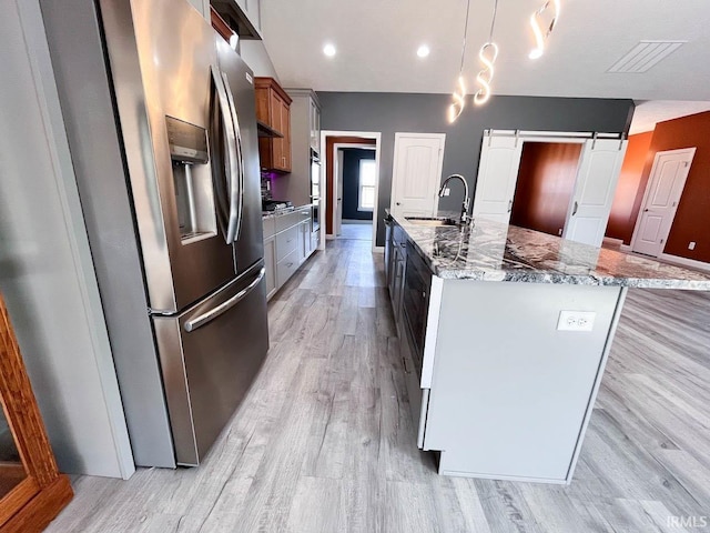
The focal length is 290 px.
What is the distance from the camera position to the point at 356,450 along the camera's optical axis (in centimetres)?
133

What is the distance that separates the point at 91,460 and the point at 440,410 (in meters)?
1.42

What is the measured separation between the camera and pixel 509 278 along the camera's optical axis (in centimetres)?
91

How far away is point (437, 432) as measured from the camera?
117 cm

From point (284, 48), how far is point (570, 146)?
19.0 ft

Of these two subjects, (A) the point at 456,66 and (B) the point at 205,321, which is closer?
(B) the point at 205,321

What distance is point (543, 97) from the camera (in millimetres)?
4883

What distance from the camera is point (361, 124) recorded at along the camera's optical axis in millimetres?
5137

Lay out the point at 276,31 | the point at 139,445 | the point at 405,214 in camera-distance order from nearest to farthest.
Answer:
1. the point at 139,445
2. the point at 405,214
3. the point at 276,31

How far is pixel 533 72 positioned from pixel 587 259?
185 inches

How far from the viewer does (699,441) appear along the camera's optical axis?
56.5 inches

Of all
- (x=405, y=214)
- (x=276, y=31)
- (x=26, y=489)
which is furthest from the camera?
(x=276, y=31)

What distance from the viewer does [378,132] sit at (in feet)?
16.9

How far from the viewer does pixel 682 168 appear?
17.4ft

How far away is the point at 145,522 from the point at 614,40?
245 inches

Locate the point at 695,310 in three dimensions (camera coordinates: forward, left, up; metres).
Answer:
(3.12, -3.72, -0.48)

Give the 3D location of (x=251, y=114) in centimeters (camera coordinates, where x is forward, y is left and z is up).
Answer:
(153, 56, 81)

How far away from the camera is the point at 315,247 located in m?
5.04

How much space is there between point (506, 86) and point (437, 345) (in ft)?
17.4

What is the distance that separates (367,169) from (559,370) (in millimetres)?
9023

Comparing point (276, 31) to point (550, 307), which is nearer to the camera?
point (550, 307)

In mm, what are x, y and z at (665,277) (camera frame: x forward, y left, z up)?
(876, -953, -32)

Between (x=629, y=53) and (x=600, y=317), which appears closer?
(x=600, y=317)
